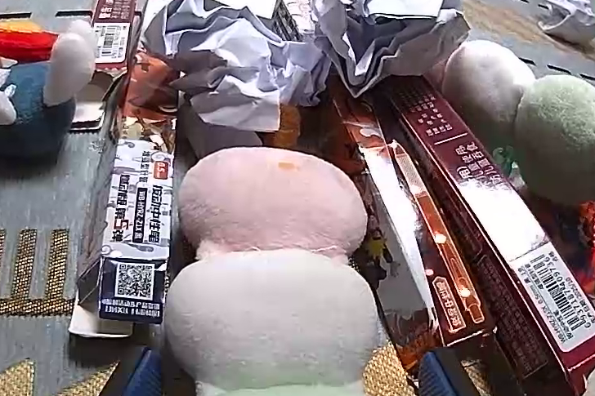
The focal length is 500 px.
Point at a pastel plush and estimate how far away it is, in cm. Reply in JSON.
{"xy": [243, 198], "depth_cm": 13.0}
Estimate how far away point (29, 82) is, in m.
0.141
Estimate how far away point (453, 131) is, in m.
0.158
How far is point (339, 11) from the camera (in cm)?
14.8
